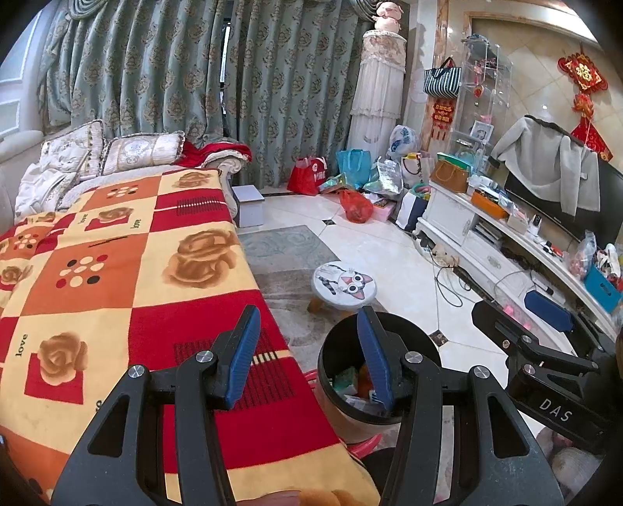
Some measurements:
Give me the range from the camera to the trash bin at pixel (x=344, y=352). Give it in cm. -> approximately 43.6 cm
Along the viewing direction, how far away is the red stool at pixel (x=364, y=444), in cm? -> approximately 39.3 cm
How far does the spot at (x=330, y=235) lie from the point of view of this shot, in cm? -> approximately 161.0 cm
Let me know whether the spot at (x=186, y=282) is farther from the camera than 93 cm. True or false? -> false
